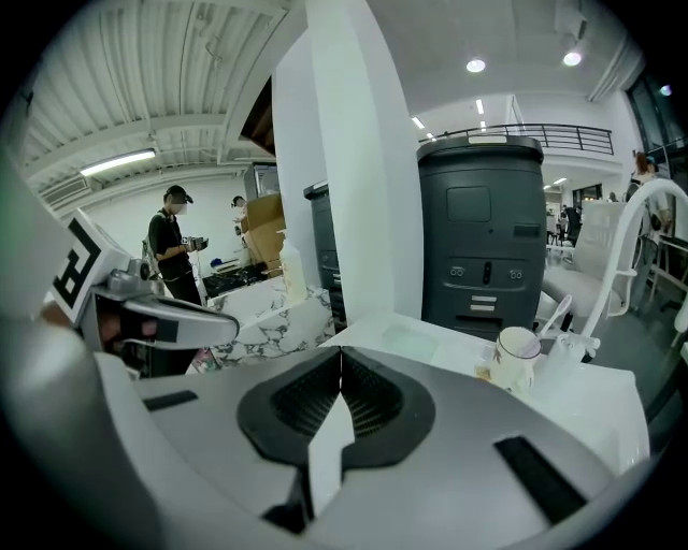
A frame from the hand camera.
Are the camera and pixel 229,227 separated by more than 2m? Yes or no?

Yes

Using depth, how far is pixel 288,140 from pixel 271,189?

Approx. 0.91m

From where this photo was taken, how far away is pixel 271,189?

Approx. 1.82m

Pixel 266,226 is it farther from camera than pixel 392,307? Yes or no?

Yes

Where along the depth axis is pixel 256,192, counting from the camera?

Approx. 1.73m

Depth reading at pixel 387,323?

Approx. 0.41m

